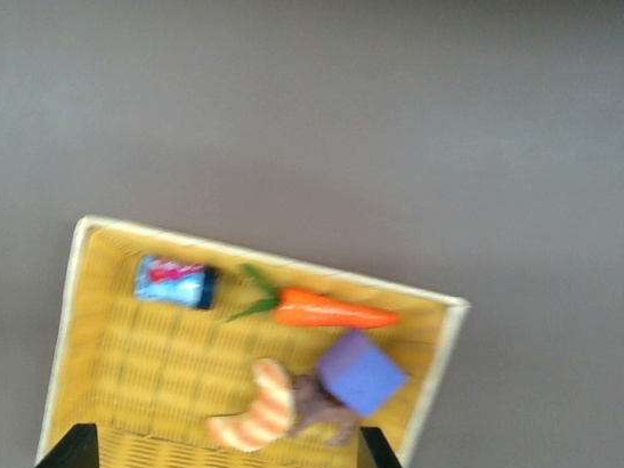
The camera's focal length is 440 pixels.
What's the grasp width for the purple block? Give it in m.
0.081 m, roughly.
